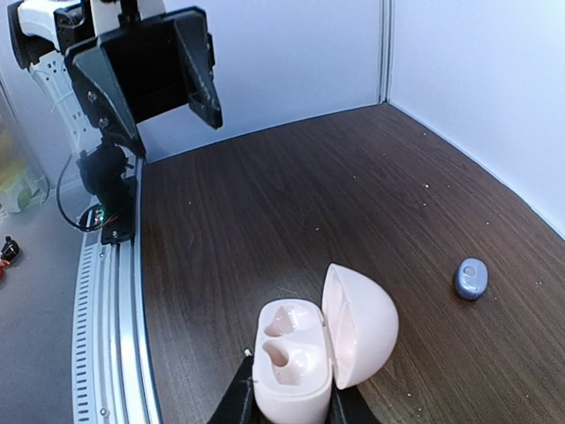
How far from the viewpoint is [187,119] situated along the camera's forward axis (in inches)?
27.19

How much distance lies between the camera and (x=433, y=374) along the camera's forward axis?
28.5 cm

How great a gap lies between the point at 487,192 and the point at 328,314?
0.574 meters

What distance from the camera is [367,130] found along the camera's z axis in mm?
697

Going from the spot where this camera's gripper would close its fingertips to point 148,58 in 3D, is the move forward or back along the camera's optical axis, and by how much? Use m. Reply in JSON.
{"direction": "forward", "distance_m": 0.069}

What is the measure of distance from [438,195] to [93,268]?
0.632 m

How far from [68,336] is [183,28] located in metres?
0.443

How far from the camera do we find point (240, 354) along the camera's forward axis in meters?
0.329

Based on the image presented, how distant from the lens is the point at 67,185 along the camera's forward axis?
63.8 centimetres

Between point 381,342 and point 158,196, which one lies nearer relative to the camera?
point 381,342

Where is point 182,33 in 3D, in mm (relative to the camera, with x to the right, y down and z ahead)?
(-61, -104, 147)

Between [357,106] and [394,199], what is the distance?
1.509ft

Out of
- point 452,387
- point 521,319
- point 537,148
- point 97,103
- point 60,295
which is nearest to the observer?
point 97,103

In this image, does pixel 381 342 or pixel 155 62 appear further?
pixel 155 62

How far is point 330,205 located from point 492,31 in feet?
1.623

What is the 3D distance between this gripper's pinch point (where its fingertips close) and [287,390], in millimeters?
30

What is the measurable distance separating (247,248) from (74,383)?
333 millimetres

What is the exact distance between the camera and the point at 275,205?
0.520 m

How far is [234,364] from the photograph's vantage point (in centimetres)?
32.0

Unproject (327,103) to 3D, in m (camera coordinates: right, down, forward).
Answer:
(0.118, -0.305, 0.819)

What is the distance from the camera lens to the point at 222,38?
60.3cm

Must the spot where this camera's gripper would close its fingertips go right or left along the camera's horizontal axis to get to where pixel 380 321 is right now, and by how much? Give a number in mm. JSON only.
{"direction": "right", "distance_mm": 23}

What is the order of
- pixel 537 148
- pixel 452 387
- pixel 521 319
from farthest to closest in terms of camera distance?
pixel 537 148 > pixel 521 319 > pixel 452 387

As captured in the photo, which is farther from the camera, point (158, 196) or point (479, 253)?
point (158, 196)

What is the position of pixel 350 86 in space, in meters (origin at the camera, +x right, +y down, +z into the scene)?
(0.184, -0.361, 0.809)

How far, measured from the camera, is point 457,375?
276mm

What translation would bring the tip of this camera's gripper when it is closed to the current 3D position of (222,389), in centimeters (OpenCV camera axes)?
(-7.6, 15.2, 20.4)
